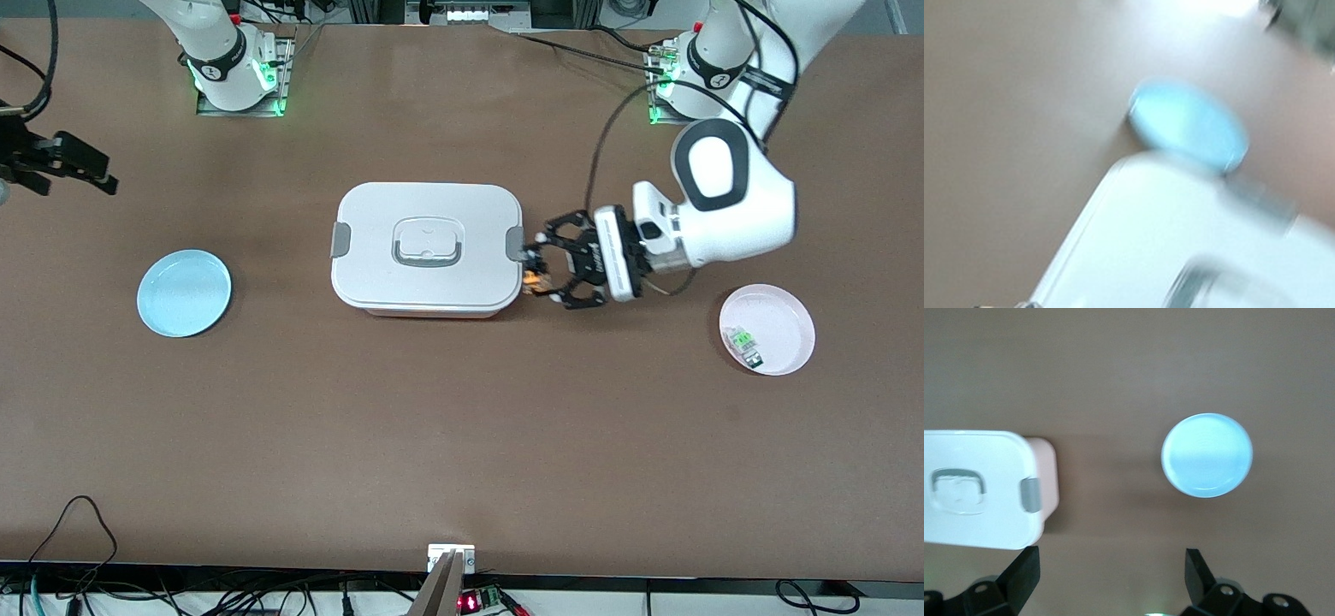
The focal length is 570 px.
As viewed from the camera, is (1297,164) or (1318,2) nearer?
(1297,164)

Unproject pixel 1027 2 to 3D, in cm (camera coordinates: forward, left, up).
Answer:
(95.2, 16.9, 25.0)

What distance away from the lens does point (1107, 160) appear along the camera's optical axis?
0.704m

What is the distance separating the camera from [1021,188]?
600 millimetres

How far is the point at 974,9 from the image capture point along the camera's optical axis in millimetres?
857

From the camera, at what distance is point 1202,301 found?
1.190ft

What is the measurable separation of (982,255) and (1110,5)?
698mm

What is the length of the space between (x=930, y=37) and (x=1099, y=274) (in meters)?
0.518

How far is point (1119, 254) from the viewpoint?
366mm

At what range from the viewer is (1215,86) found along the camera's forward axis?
1.012m

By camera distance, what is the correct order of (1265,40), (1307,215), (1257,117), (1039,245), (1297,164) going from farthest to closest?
(1265,40) → (1257,117) → (1297,164) → (1307,215) → (1039,245)

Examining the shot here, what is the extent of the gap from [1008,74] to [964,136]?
0.160 metres

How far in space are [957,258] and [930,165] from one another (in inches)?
4.62

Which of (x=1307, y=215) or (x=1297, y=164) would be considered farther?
(x=1297, y=164)

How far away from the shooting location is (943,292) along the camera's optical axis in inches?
18.28

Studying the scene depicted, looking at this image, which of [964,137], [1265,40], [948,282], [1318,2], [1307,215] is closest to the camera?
[948,282]

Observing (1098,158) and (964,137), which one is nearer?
(964,137)

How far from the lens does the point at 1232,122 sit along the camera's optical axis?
2.984 ft

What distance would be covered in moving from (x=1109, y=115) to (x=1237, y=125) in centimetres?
23.8

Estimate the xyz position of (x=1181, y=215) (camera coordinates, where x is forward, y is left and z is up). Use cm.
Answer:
(42.0, -3.8, -4.6)

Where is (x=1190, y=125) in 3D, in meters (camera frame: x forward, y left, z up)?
(0.849, -0.089, 0.041)

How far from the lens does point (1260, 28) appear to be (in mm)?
1396

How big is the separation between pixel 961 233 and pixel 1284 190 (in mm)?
492
